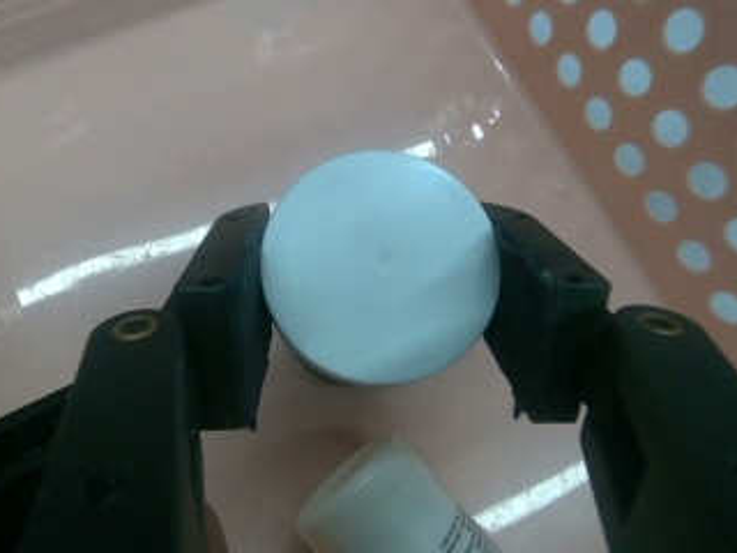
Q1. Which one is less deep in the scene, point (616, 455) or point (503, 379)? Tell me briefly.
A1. Should be point (616, 455).

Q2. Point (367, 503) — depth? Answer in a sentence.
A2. That's 10.1 cm.

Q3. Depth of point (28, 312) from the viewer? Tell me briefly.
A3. Maybe 13.0 cm.

